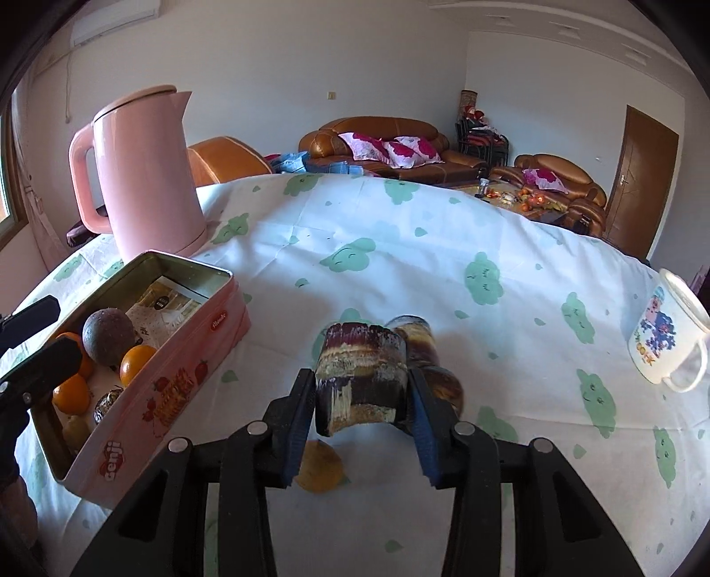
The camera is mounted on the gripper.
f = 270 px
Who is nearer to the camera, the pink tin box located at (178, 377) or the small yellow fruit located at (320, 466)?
Should be the small yellow fruit.

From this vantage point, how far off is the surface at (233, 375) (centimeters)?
Looks like 17.4 cm.

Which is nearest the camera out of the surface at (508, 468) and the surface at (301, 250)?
Closer: the surface at (508, 468)

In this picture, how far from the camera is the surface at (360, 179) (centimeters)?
Approximately 32.6 cm.

